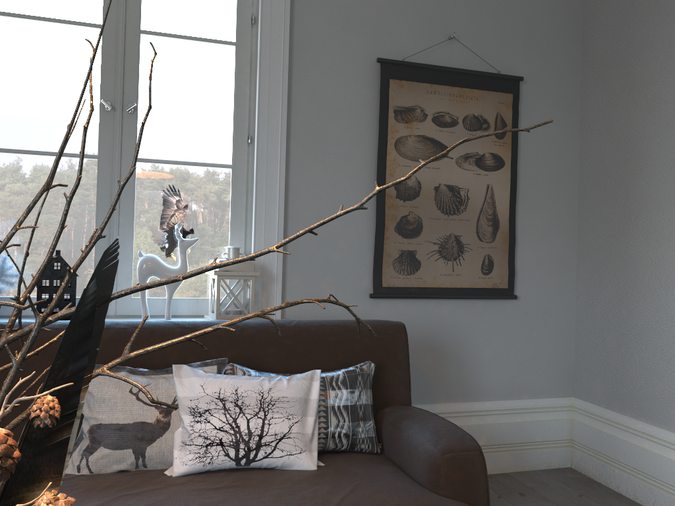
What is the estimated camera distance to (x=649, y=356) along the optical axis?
2634mm

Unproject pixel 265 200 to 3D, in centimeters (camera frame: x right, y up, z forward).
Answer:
(-32, 22, 263)

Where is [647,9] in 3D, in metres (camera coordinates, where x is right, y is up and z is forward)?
(1.44, 1.11, 2.71)

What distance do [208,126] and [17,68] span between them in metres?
0.79

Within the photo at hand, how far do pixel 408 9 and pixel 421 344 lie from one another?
5.37 feet

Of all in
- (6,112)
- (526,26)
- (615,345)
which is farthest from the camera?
(526,26)

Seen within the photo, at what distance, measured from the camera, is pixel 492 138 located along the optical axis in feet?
9.61

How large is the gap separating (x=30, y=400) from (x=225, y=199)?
1177mm

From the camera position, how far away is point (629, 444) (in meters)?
2.67

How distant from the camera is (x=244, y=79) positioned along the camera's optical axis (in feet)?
8.72

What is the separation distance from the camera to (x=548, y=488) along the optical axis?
275 centimetres

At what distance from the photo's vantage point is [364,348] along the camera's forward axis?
6.96ft

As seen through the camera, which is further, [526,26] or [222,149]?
[526,26]

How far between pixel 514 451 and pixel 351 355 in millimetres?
1364

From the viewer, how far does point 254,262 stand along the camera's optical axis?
262cm

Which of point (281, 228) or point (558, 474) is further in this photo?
point (558, 474)

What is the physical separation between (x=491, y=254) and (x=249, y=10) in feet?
5.38

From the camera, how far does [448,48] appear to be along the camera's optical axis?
2907 millimetres

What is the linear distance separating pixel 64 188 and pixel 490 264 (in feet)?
6.55

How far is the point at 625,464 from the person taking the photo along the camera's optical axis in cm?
270

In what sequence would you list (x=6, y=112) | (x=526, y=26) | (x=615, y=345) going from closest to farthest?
(x=6, y=112) < (x=615, y=345) < (x=526, y=26)

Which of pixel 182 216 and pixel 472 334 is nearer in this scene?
pixel 182 216

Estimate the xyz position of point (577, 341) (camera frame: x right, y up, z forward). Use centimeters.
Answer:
(127, -49, 310)
